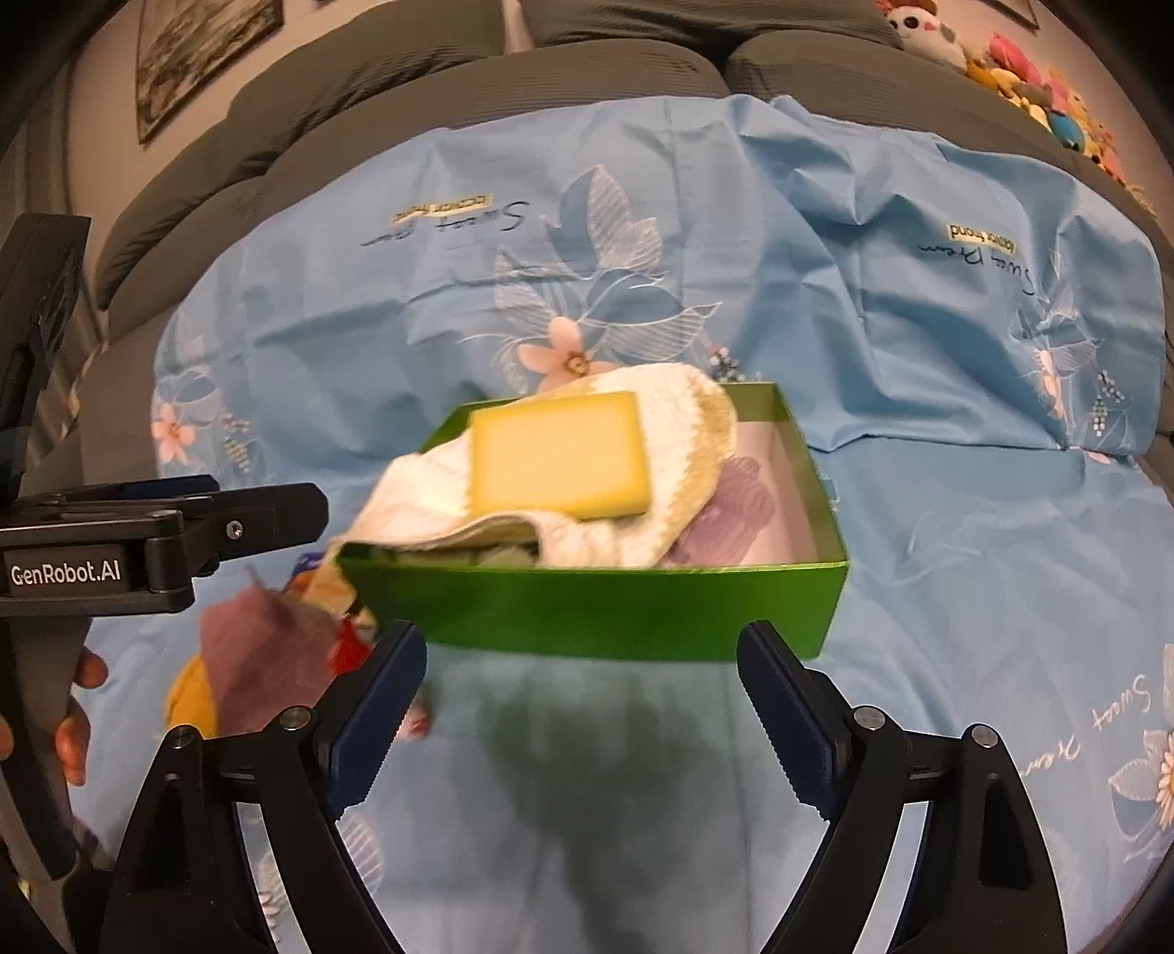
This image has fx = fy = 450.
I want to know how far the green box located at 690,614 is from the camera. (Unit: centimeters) Approximately 19.8 centimeters.
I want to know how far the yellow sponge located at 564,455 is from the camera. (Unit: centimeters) Approximately 22.4 centimeters.
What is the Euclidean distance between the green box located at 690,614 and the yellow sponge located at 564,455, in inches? Approximately 3.9 inches.
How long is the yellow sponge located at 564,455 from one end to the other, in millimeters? Approximately 90 millimeters.
